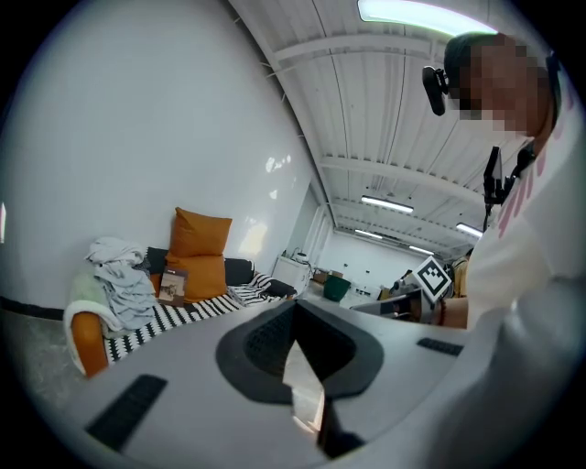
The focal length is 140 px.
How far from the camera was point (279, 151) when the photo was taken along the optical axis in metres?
1.540

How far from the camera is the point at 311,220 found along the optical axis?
11.643 feet

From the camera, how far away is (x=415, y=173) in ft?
5.216

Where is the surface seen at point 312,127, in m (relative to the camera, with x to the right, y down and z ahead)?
(0.309, -1.570, 1.742)

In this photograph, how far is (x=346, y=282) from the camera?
2.777 metres

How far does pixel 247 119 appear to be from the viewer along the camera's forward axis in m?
1.024

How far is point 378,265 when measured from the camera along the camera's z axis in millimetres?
4127

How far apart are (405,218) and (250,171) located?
11.907 ft

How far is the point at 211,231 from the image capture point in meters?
0.943

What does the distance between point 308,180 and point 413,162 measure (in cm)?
175.2

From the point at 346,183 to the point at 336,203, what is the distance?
0.915m

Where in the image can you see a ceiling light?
(421, 10)

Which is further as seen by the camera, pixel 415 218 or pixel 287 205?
pixel 415 218

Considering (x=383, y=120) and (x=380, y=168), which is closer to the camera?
(x=383, y=120)

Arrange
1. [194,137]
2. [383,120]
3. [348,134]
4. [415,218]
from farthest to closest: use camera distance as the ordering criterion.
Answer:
[415,218] > [348,134] > [383,120] > [194,137]

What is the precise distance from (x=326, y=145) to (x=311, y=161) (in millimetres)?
407

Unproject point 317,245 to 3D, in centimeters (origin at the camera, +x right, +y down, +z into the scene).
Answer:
(74.6, 33.3, 399.8)

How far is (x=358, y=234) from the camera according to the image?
456.1 cm
